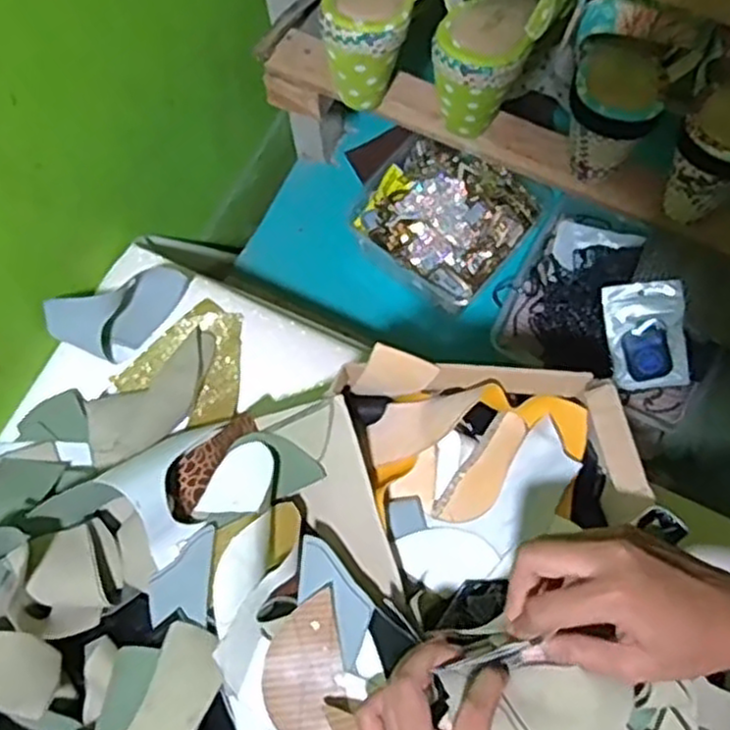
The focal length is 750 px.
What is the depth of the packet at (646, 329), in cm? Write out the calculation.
Edges: (647, 282), (646, 390)
Actual size ≈ 9.9 cm
Size in the image = √((647 − 646)² + (390 − 282)²) = 108 px
Distance = focal length × actual size ÷ size in the image = 750 × 9.9 ÷ 108 = 68.8 cm
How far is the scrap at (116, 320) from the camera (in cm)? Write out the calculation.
Edges: (46, 327), (190, 281)
Actual size ≈ 12.5 cm
Size in the image = √((190 − 46)² + (327 − 281)²) = 151 px
Distance = focal length × actual size ÷ size in the image = 750 × 12.5 ÷ 151 = 62.1 cm
